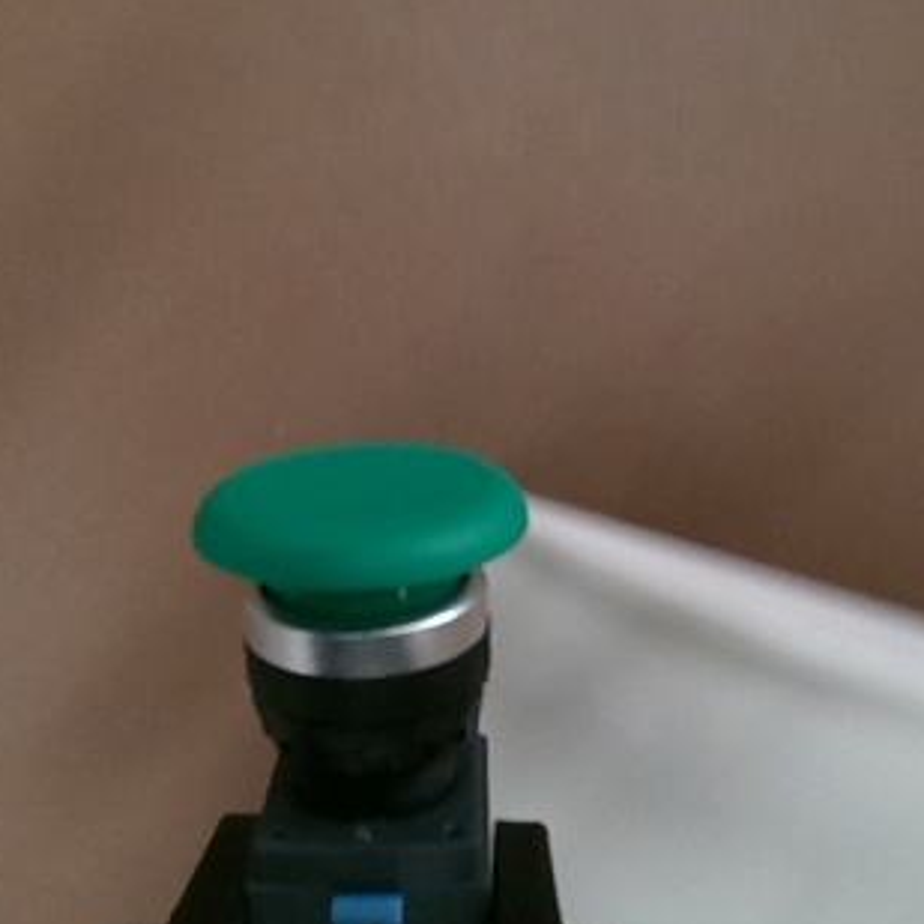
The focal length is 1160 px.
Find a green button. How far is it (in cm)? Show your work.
Pixel: (360, 539)
Endpoints: (204, 558), (523, 512)
Apparent span = sqrt((523 - 204)^2 + (558 - 512)^2) = 322 px
Actual span ≈ 3.8 cm
Distance = focal length * actual span / apparent span = 1160 * 3.8 / 322 = 13.7 cm
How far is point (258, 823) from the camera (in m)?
0.138
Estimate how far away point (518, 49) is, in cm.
33.1
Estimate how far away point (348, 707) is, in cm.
13.1
